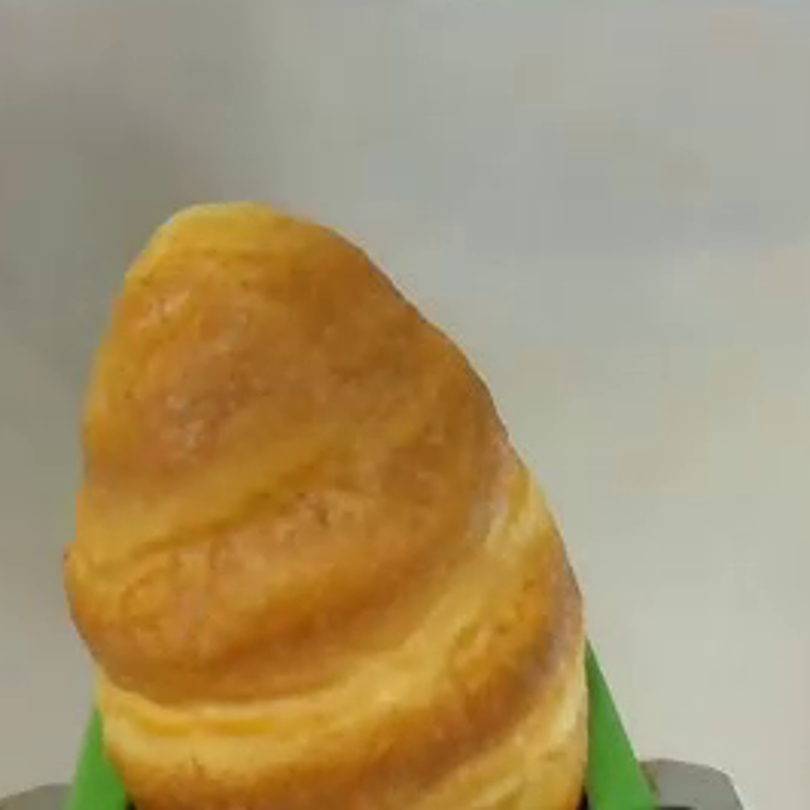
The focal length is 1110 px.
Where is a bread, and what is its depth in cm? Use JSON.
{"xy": [327, 607], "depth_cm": 9.9}
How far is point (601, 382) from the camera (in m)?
0.233
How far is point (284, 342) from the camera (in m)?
0.100
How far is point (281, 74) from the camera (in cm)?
20.2
